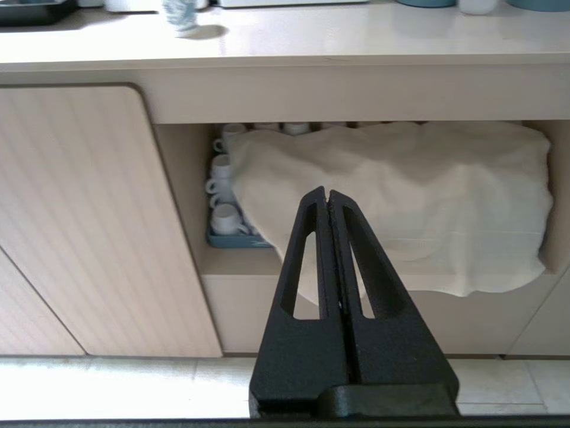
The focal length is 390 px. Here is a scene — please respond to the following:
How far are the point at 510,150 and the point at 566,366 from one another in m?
0.682

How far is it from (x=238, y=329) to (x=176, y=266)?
0.295 meters

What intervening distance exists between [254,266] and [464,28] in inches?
24.16

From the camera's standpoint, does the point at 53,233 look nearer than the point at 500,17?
No

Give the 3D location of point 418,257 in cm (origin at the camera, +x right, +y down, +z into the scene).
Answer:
(29.7, 9.5, 84.2)

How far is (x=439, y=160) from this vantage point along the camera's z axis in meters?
0.801

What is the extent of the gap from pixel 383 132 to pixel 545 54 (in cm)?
38.3

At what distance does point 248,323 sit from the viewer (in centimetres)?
99.8

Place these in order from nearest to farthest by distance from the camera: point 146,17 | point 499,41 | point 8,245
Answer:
point 499,41, point 146,17, point 8,245

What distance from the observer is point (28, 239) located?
0.799 metres

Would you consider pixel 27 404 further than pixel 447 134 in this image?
Yes

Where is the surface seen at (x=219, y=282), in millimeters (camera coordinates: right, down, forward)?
(-150, 158, 890)

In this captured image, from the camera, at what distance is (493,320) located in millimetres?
949

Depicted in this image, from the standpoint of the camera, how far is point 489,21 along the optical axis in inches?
24.37

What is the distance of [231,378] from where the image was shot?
1.077 metres

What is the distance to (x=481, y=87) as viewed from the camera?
54.9 centimetres

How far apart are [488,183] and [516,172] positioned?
0.073m

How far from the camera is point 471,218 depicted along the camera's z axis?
31.67 inches

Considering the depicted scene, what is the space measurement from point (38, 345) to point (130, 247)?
1.881ft

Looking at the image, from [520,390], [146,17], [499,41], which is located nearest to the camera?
[499,41]

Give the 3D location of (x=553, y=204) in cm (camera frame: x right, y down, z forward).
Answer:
(59.4, -2.2, 83.1)

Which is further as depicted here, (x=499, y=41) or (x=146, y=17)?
(x=146, y=17)

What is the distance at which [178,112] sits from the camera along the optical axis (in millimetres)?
603
